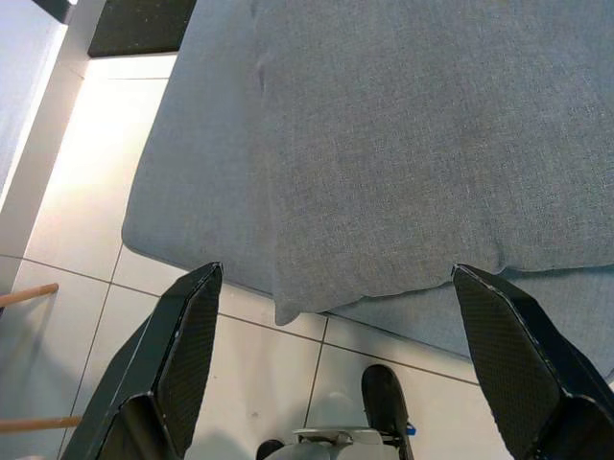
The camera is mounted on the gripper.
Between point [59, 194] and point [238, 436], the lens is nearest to point [238, 436].
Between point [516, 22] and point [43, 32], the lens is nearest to point [516, 22].
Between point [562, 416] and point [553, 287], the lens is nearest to point [562, 416].
